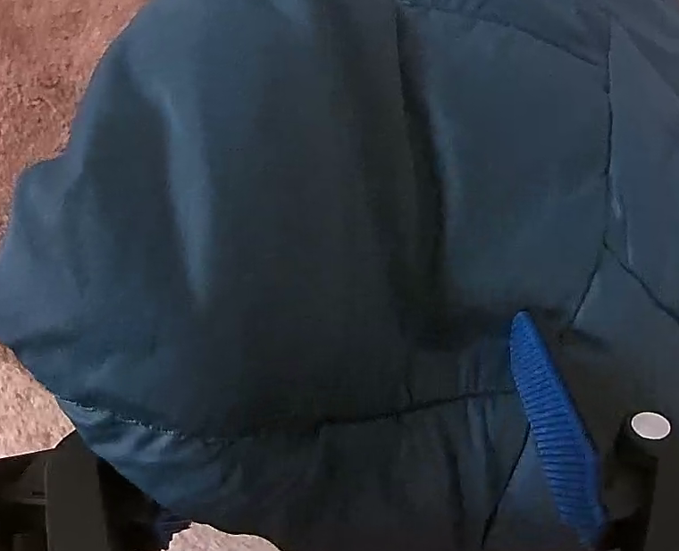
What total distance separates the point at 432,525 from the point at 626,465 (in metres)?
0.043

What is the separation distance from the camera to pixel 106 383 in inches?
2.78

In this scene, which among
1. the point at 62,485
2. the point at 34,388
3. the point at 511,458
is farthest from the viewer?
the point at 34,388

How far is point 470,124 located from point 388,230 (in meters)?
0.035

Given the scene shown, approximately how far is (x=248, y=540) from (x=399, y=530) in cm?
7.0

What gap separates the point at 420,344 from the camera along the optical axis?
0.360 ft

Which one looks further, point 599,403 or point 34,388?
point 34,388

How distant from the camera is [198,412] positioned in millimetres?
74

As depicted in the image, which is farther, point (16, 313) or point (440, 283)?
point (440, 283)

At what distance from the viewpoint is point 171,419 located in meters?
0.072

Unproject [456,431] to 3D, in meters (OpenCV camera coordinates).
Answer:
(0.024, 0.033, 0.109)

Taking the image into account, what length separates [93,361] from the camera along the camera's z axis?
0.070 m

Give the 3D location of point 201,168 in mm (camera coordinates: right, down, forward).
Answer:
(-20, -15, 77)

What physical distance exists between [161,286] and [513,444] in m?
0.081

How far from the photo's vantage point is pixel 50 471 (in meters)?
0.070

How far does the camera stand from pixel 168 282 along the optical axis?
0.239 feet

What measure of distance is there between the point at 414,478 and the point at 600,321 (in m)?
0.061

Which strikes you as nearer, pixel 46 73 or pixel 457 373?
pixel 457 373

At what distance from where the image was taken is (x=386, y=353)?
3.99 inches

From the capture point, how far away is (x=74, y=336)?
0.069m

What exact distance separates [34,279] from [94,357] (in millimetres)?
14

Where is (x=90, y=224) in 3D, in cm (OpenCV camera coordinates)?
(-3.5, -0.6, 7.1)

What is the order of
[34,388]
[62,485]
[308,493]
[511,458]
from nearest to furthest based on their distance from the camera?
[62,485], [308,493], [511,458], [34,388]
